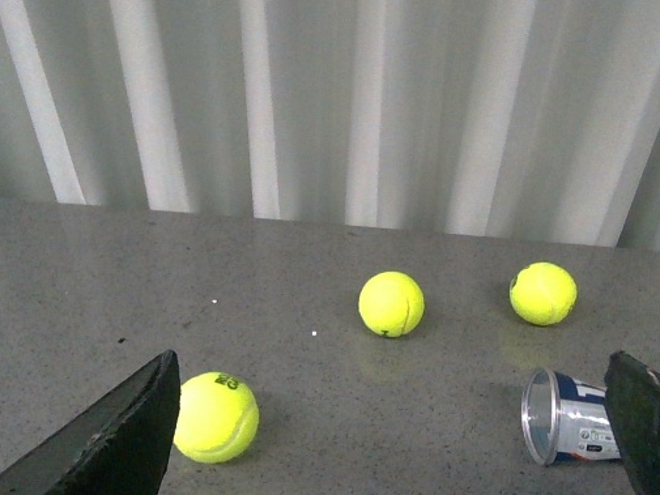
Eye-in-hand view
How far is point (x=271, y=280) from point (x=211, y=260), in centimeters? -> Around 8.8 cm
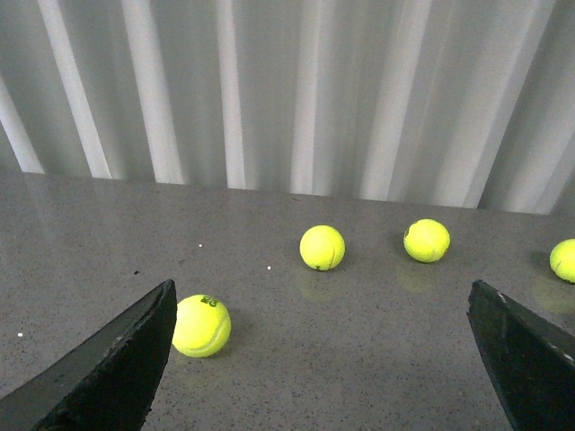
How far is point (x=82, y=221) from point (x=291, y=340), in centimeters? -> Around 44.0 cm
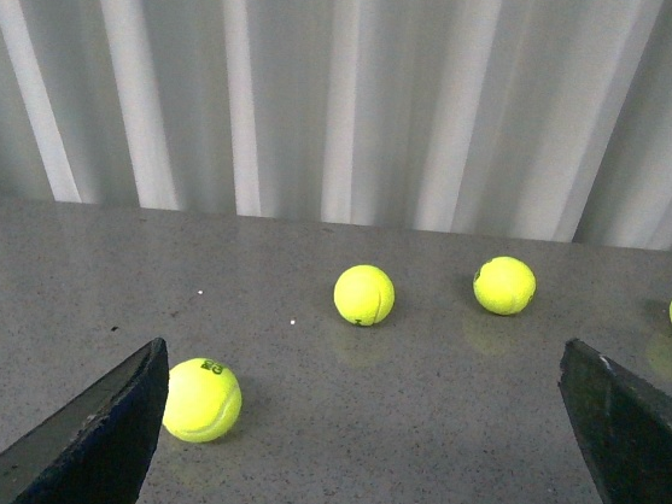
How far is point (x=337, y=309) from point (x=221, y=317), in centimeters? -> Around 13.5 cm
